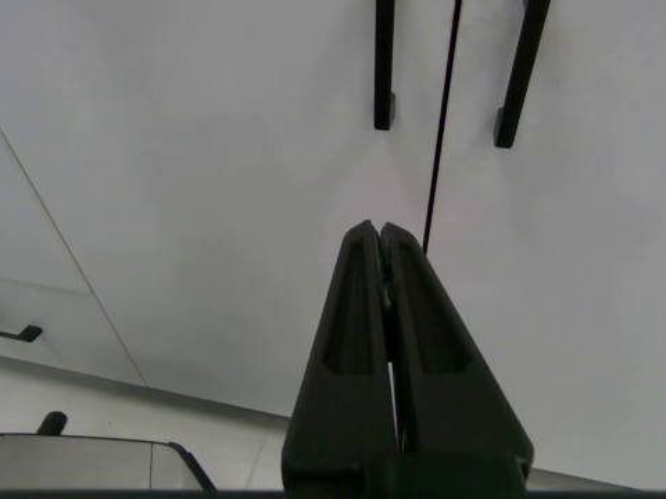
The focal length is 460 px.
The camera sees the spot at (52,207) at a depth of 0.457 meters.
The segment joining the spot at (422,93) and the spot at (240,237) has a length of 0.211 meters.
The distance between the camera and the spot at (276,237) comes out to 0.403 meters.
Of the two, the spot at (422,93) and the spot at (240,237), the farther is the spot at (240,237).
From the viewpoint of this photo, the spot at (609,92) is 0.255 meters away.
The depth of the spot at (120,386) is 0.789 meters.
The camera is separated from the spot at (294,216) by 0.381 meters.
